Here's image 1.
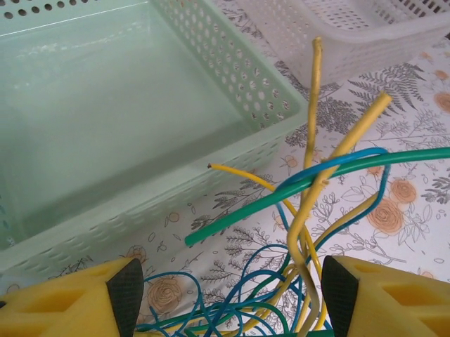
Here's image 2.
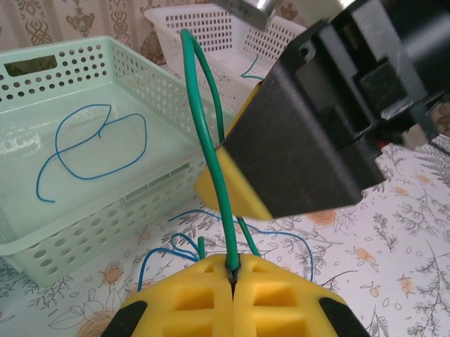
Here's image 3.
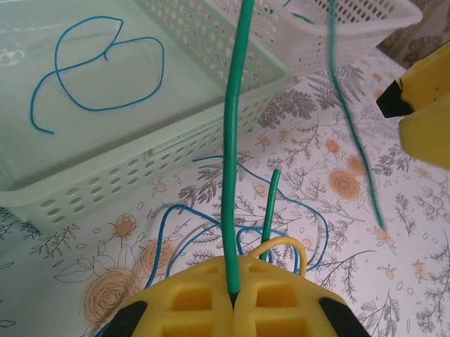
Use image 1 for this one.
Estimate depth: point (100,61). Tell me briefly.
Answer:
Around 13.1 inches.
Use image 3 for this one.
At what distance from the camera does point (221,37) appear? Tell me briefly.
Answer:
12.1 inches, roughly.
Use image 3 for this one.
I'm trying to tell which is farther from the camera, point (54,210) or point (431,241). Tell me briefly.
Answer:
Point (431,241).
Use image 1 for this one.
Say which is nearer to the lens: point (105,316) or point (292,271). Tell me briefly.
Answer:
Point (105,316) is closest.
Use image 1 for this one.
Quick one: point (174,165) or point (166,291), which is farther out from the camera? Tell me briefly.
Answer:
Point (174,165) sits farther back.
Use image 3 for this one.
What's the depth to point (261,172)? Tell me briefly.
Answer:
11.6 inches.
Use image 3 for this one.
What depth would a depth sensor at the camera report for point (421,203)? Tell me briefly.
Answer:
Maybe 13.0 inches.
